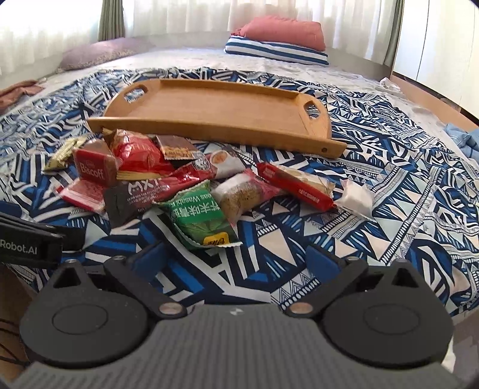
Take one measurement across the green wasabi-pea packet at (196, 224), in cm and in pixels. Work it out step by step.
Physical size ≈ 3.8 cm
Endpoints: (177, 235), (222, 211)
Size in pixels = √((222 − 177)² + (235 − 211)²) = 51 px
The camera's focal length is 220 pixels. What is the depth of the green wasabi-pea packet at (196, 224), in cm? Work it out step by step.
Depth = focal length × physical size / size in pixels = 220 × 3.8 / 51 = 16.4 cm
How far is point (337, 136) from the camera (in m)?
0.343
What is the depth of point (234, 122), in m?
0.332
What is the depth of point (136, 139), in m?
0.208
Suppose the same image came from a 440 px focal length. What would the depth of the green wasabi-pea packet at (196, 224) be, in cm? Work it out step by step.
Depth = focal length × physical size / size in pixels = 440 × 3.8 / 51 = 32.8 cm
